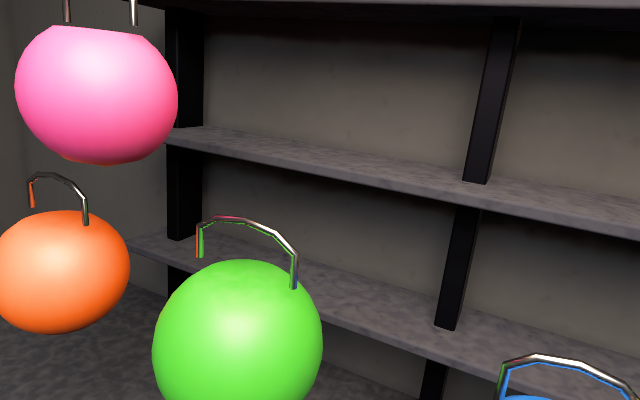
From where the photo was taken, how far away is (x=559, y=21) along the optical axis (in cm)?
112.5

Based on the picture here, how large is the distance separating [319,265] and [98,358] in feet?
3.321

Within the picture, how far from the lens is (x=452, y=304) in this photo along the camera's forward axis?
4.478ft

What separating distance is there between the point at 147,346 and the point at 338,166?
1.263 metres

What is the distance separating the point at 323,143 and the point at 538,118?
755 mm

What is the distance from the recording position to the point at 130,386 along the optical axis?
64.78 inches

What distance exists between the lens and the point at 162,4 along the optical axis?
5.167 feet

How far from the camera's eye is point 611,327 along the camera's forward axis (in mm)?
1354

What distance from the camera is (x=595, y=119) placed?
1252 millimetres

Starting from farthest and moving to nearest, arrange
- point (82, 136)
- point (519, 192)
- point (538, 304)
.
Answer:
point (538, 304), point (519, 192), point (82, 136)

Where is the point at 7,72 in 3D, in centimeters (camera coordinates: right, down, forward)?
(-178.3, -72.7, 240.6)

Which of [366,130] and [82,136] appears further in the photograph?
[366,130]

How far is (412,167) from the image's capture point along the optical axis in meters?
1.397

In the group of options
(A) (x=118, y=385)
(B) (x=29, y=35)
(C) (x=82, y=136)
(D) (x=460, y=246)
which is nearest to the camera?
(C) (x=82, y=136)

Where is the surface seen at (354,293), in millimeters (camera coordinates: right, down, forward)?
(128, 348, 1568)

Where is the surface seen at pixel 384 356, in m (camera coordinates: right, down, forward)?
(0.268, 0.651, 1.755)

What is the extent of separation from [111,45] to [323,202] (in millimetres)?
1044

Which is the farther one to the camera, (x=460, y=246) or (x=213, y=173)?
(x=213, y=173)

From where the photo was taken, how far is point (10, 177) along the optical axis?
8.321ft

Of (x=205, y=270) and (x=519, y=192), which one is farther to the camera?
(x=519, y=192)

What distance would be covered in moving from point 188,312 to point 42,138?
1.523 feet

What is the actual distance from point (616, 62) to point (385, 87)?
2.243 feet

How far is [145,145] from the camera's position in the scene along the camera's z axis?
0.913 m
